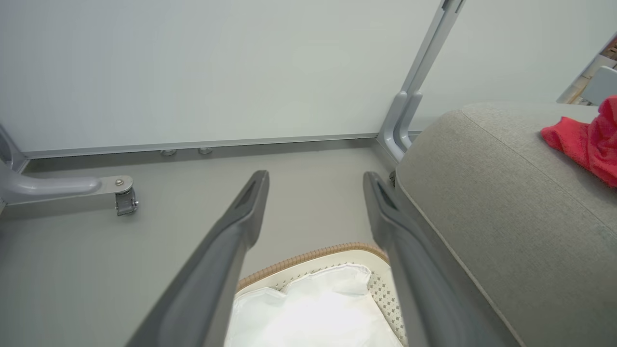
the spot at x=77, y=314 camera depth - 359 mm
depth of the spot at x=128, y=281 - 411 mm
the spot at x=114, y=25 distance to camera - 383 mm
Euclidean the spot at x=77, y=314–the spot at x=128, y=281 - 84 mm
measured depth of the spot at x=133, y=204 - 478 mm
